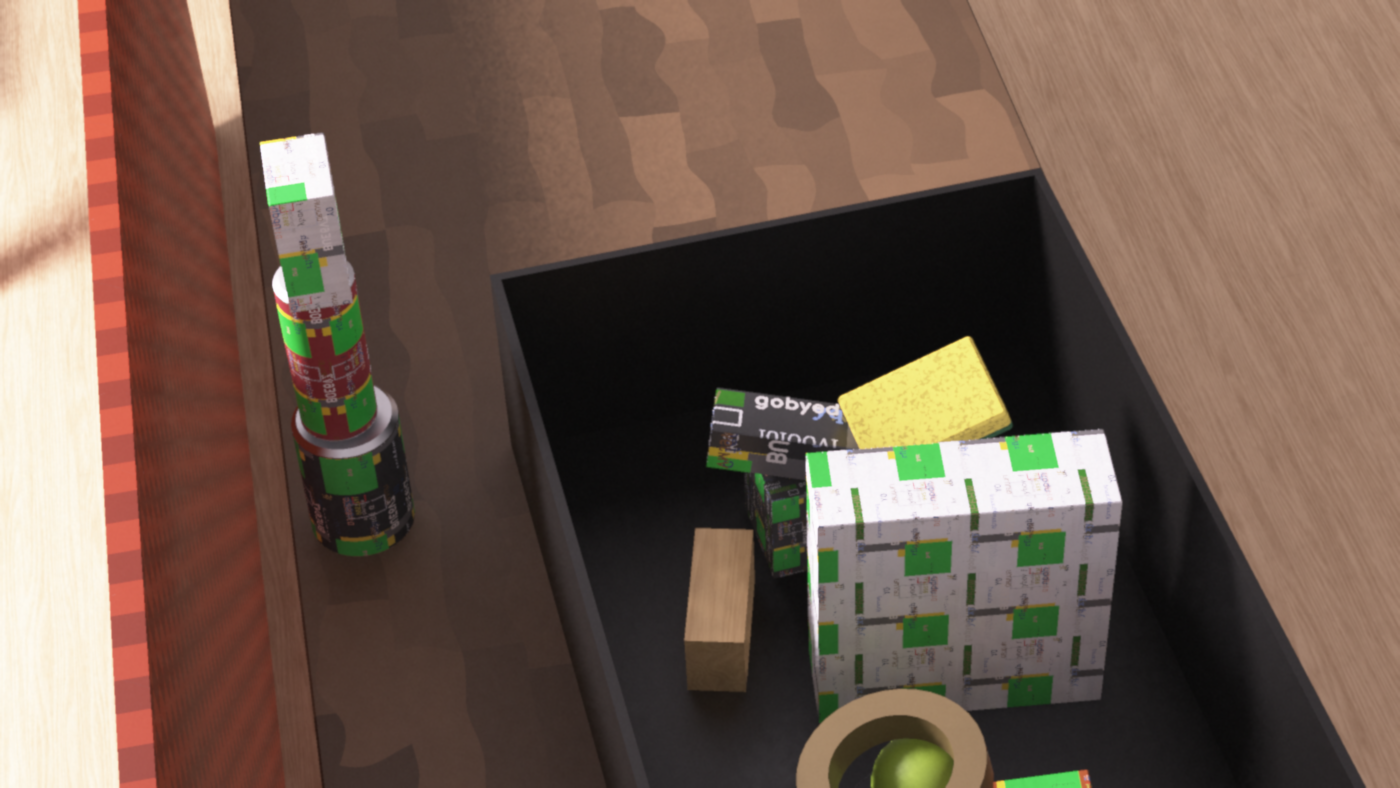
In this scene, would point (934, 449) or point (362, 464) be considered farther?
point (362, 464)

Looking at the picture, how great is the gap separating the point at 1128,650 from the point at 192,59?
5.056ft

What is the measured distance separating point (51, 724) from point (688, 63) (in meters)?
0.909

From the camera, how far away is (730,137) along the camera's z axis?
222.3 centimetres

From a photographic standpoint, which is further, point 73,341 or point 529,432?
point 73,341

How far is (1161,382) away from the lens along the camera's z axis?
2864 millimetres

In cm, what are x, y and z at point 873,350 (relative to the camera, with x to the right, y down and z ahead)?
(12.9, -3.2, 200.2)

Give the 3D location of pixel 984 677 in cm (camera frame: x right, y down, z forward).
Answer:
(18.6, 18.6, 177.0)

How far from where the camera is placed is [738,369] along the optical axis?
198.0 cm

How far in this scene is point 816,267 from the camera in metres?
1.928

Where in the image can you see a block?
[720, 610]

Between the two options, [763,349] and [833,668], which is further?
[763,349]

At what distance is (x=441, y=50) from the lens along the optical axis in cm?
231.9

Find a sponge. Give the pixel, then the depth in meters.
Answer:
(928, 402), 1.775 meters

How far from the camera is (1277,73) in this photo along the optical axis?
3219mm

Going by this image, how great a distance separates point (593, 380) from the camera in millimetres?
1952

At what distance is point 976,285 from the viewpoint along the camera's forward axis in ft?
6.498

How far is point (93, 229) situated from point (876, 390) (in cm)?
53.2

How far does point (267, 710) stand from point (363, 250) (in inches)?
20.79
